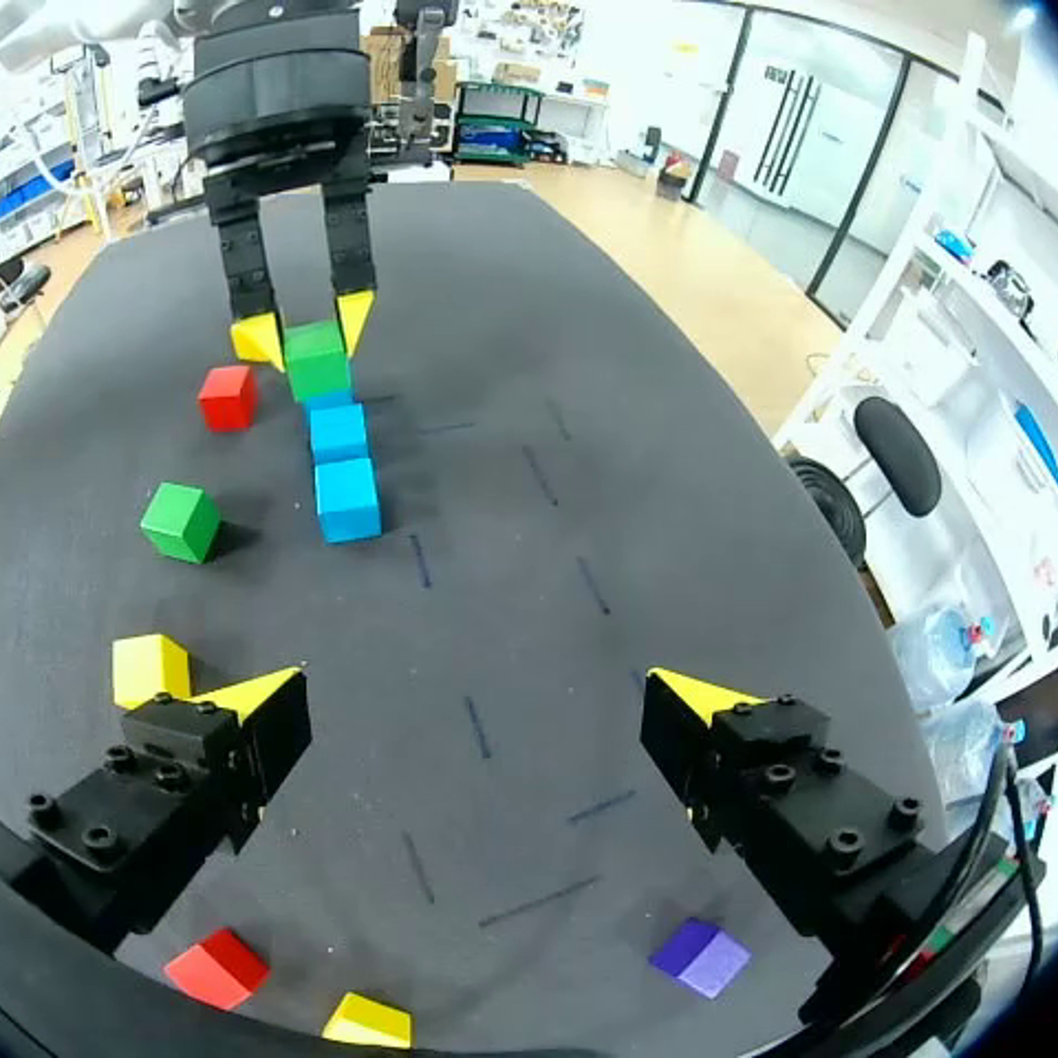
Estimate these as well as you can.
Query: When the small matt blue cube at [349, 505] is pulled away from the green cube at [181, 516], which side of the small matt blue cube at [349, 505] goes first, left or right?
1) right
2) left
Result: 1)
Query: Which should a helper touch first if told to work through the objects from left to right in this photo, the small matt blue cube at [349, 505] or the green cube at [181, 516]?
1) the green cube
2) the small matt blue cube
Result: 1)
